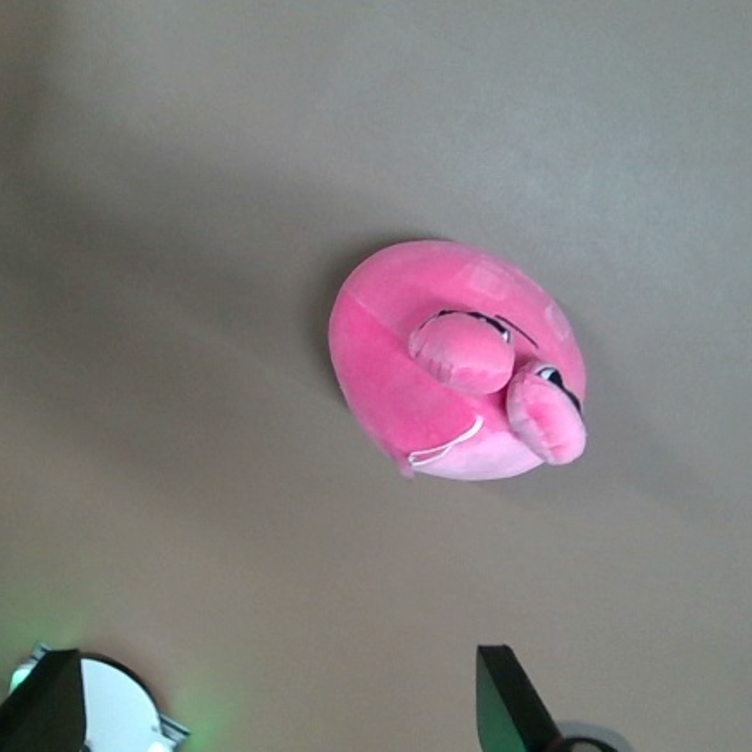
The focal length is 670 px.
- side offset from the fingertips to the toy: 80 mm to the right.
- the toy forward separation from the jaw tips along the approach axis: 186 mm.
- the toy up/down from approach axis (gripper frame): 69 mm up.
